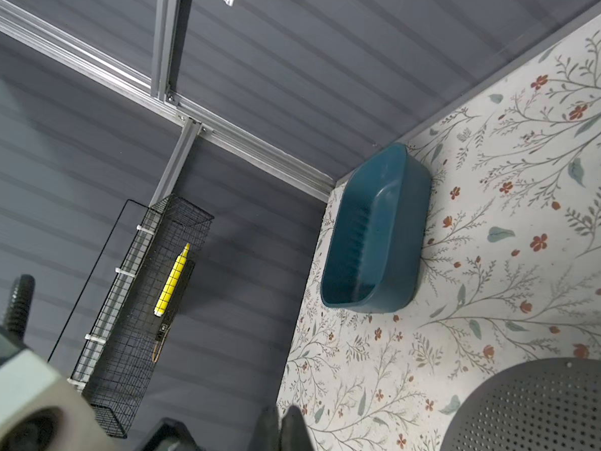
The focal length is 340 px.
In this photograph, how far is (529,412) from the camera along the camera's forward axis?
0.748 feet

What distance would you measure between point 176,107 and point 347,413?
2.212 ft

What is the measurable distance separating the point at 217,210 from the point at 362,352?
0.449 meters

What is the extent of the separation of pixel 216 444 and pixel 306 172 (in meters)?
0.613

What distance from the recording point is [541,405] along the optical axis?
224mm

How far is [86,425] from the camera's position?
0.110 meters

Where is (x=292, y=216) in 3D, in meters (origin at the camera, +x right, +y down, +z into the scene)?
(-0.024, -0.022, 0.868)

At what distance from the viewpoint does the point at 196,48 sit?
0.634 metres

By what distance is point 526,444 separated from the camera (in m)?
0.223

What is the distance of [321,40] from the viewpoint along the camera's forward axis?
550mm

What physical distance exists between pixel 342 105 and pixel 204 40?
0.909 ft

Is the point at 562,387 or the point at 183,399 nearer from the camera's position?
the point at 562,387

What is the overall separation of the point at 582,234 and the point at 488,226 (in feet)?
0.312

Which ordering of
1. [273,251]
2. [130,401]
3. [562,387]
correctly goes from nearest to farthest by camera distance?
[562,387] → [130,401] → [273,251]

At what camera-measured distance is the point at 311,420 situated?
0.558 m

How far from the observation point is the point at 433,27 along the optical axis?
0.486 metres

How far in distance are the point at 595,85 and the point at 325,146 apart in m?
0.500

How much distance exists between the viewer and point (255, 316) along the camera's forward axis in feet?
2.516

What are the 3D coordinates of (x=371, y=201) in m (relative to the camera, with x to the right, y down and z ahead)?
(0.126, -0.041, 0.630)

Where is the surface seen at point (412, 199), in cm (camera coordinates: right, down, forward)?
(15.3, -3.3, 47.8)

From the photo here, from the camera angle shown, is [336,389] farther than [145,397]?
No

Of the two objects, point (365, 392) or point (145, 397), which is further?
point (145, 397)

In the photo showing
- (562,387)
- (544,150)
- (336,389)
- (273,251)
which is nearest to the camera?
(562,387)
